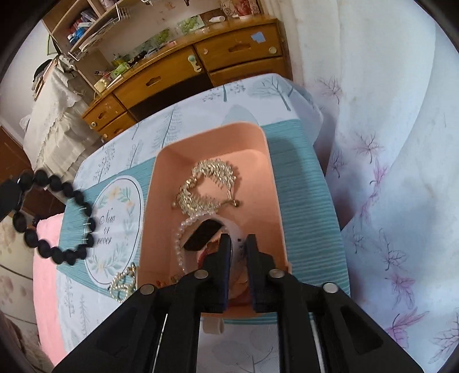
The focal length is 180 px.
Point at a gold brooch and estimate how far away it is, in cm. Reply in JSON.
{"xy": [192, 203], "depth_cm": 18.7}
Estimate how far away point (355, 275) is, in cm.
31.2
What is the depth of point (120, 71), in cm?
75.4
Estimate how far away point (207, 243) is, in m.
0.156
